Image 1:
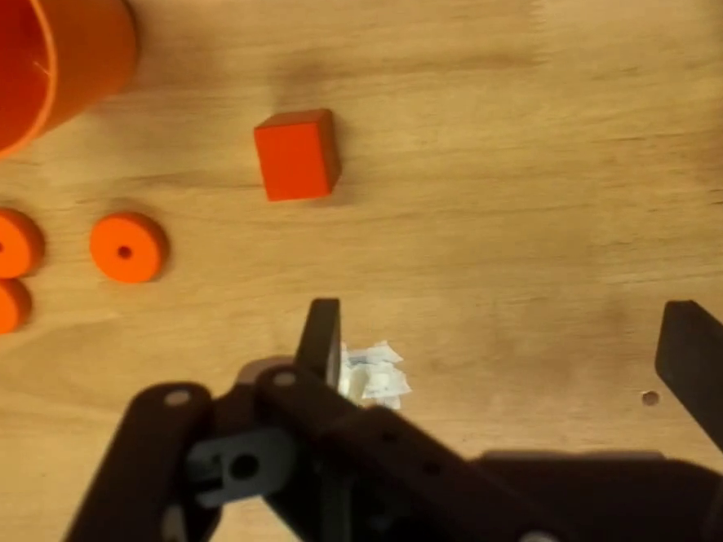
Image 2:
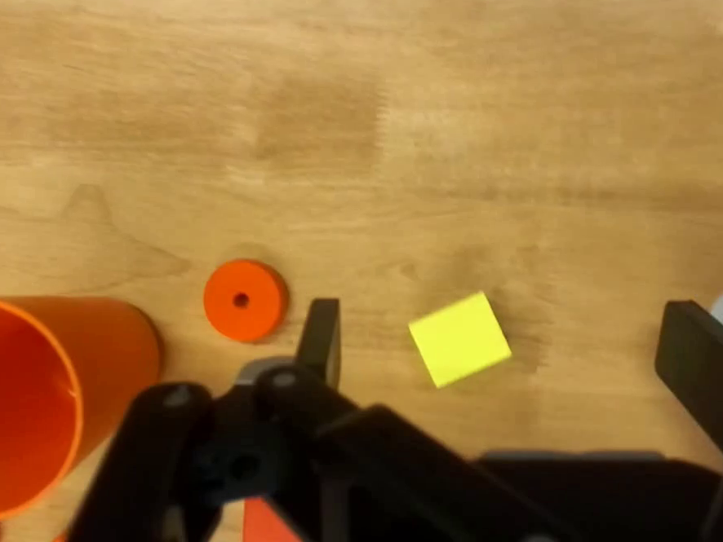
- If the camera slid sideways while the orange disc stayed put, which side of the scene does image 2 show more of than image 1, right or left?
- Left.
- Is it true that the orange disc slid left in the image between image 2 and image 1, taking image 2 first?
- Yes.
